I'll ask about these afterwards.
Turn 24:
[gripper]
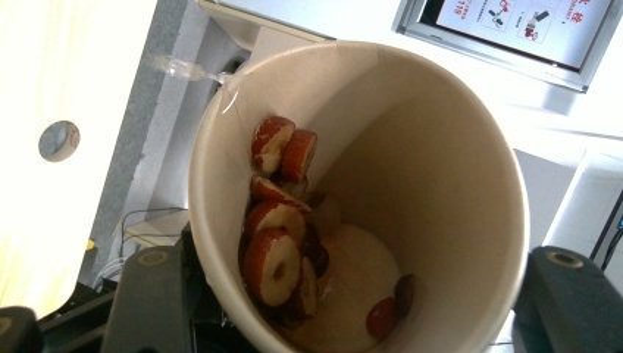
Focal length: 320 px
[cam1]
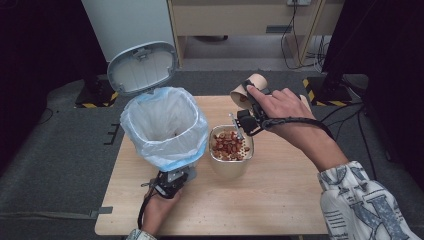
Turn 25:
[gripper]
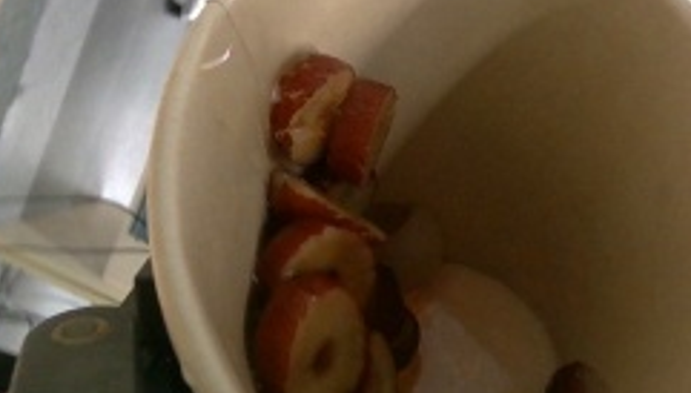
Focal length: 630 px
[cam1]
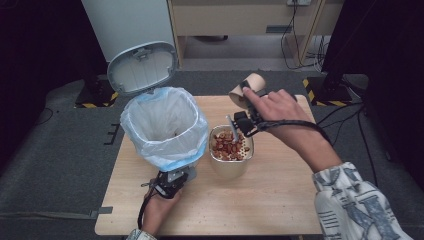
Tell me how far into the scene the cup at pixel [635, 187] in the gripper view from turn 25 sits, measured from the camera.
About 0.3 ft
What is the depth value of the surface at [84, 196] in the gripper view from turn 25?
About 6.4 ft
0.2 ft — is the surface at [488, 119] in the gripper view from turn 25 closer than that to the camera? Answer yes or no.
No
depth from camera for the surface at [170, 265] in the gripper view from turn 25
About 0.2 ft
